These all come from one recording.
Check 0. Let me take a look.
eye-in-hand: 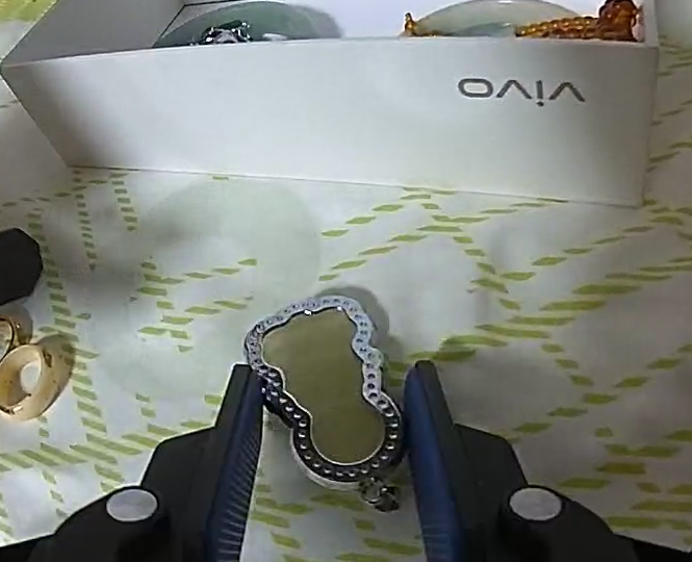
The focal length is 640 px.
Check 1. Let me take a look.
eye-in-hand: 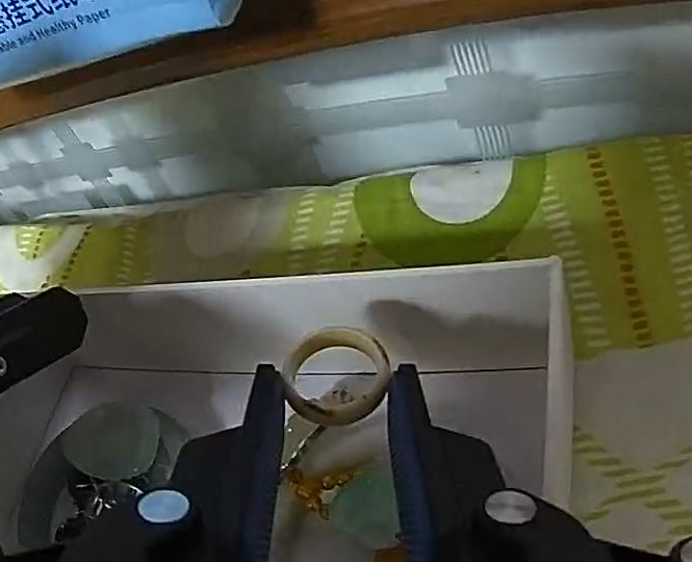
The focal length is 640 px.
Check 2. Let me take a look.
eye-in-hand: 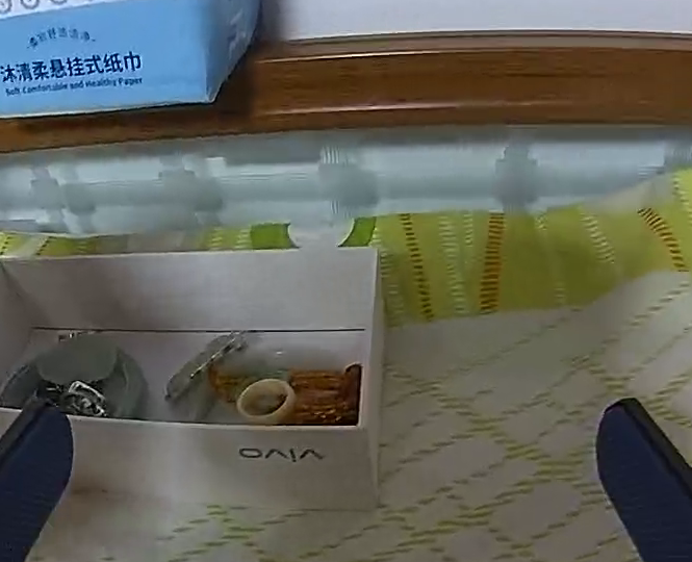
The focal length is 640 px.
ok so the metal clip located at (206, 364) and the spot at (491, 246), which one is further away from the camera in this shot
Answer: the spot at (491, 246)
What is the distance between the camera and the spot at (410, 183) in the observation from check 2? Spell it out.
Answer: thirty-four centimetres
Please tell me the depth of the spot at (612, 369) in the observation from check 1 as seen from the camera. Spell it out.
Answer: sixteen centimetres
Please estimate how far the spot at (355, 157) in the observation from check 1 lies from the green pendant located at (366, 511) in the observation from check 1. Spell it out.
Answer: fifteen centimetres
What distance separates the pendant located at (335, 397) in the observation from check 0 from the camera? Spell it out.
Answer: twelve centimetres
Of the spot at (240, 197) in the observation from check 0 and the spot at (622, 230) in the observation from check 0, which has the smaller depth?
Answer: the spot at (622, 230) in the observation from check 0
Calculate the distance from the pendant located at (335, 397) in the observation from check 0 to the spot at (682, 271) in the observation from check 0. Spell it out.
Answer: eight centimetres
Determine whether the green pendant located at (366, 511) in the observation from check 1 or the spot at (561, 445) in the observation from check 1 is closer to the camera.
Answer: the spot at (561, 445) in the observation from check 1
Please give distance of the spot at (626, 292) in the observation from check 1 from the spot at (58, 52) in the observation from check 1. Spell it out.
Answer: seventeen centimetres
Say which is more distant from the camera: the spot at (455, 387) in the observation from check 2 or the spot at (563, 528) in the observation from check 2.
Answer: the spot at (455, 387) in the observation from check 2
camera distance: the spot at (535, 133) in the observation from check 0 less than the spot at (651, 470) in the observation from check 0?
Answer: no
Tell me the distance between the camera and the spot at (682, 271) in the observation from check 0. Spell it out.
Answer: twelve centimetres
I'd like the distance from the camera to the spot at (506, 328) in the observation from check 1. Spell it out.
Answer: fifteen centimetres
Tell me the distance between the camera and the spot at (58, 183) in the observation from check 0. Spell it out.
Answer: twenty centimetres
